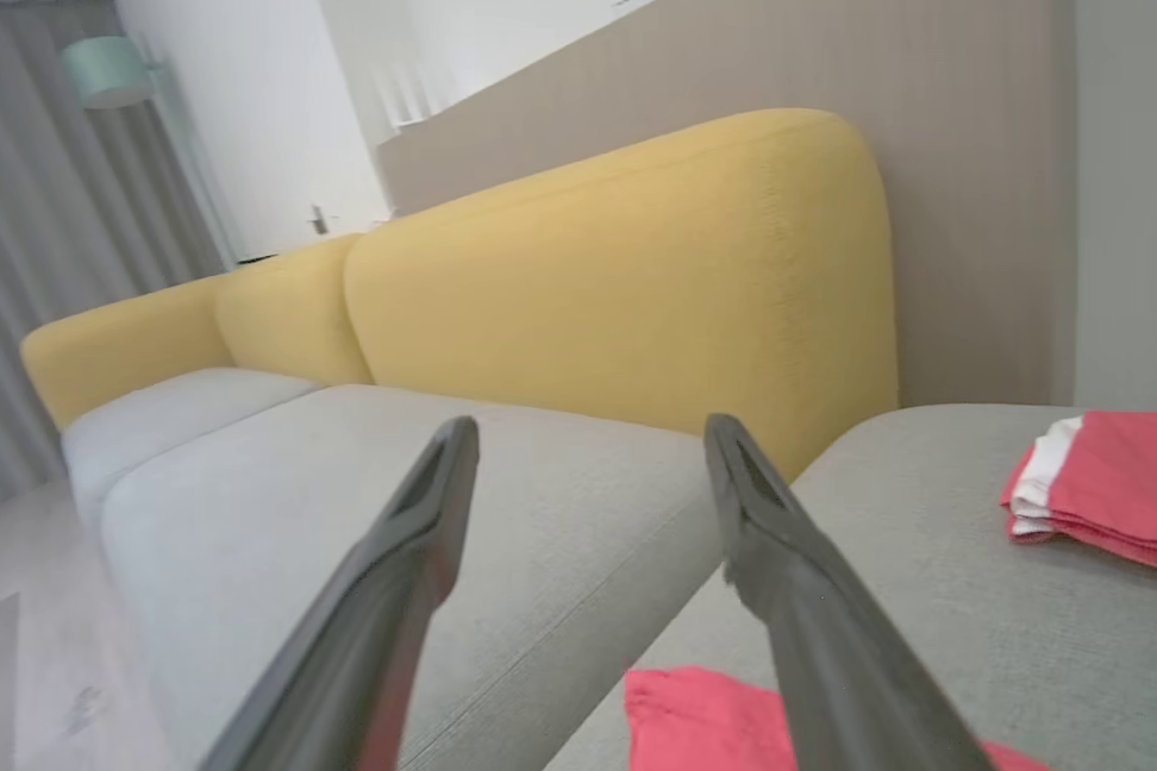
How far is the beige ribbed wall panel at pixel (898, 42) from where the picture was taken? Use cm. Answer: Approximately 69 cm
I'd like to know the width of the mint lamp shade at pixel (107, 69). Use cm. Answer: Approximately 28 cm
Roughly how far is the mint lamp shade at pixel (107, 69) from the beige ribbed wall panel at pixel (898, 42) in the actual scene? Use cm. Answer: Approximately 283 cm
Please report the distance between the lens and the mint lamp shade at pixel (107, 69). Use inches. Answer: Approximately 86 in
